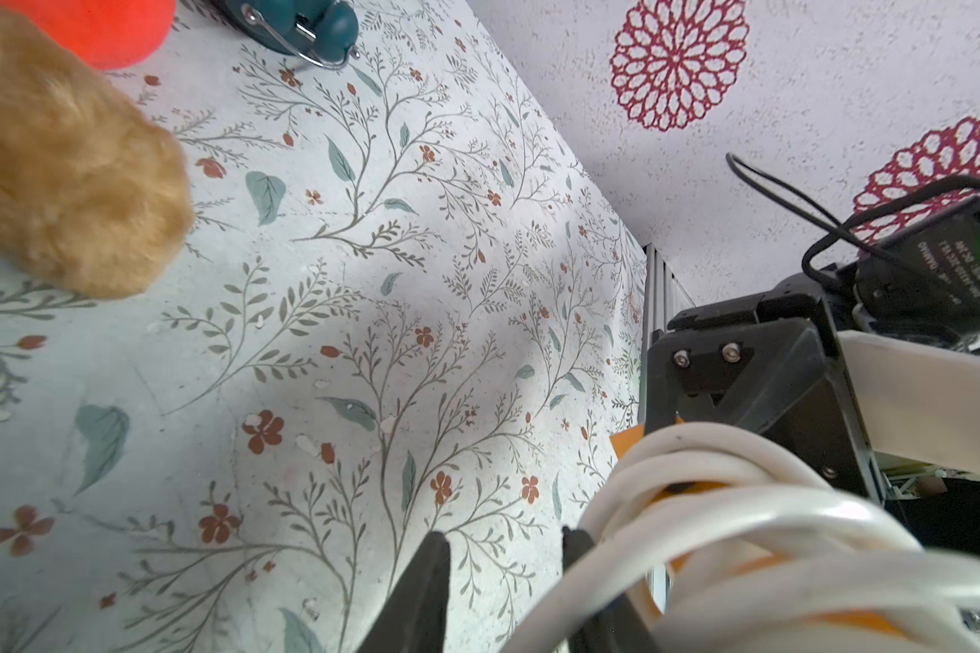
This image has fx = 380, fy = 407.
Seen from the wrist camera, the brown plush toy is offset from the fingertips by 12.9 cm left.
In the end effector frame, the vertical misalignment between the approach axis and the brown plush toy is 6.9 cm up.
Looking down the gripper's axis, the fingertips are behind the brown plush toy by 5.9 cm.
